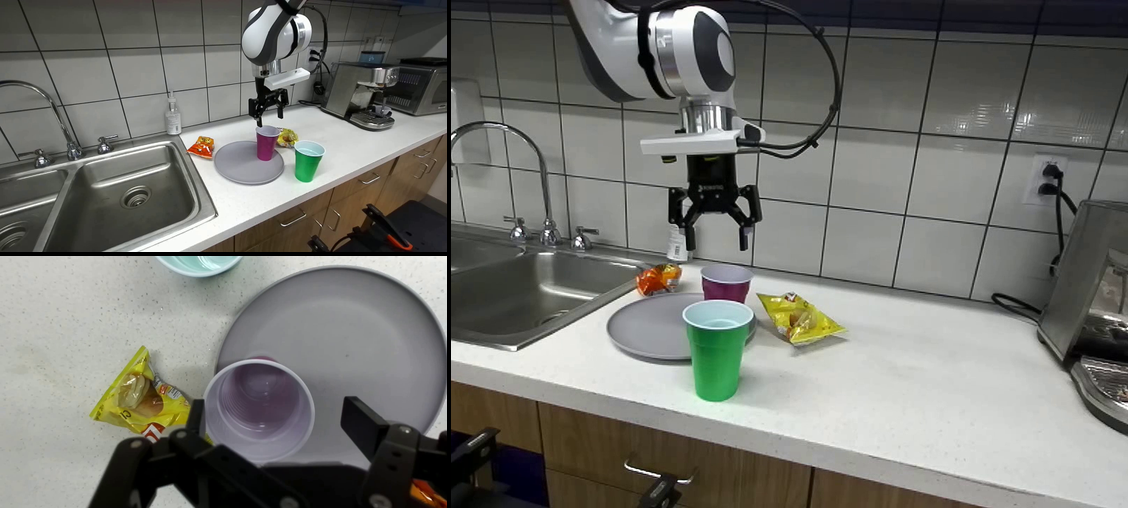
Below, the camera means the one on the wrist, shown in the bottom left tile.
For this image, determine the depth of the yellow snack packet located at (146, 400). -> 30.4 cm
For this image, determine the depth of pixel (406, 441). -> 10.3 cm
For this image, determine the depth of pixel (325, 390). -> 31.7 cm
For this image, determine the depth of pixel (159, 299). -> 31.6 cm
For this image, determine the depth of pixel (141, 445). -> 10.5 cm
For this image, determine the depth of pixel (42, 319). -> 34.2 cm
